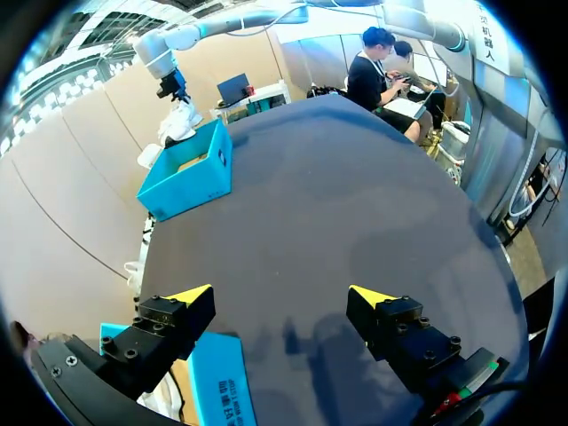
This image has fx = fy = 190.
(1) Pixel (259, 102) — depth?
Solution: 160.6cm
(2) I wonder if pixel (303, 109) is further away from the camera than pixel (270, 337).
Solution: yes
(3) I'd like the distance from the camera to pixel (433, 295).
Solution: 23.9cm
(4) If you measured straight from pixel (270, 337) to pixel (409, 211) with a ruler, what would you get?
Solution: 39.3cm
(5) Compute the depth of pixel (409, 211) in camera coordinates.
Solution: 35.8cm
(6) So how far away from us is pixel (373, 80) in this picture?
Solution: 98.0cm
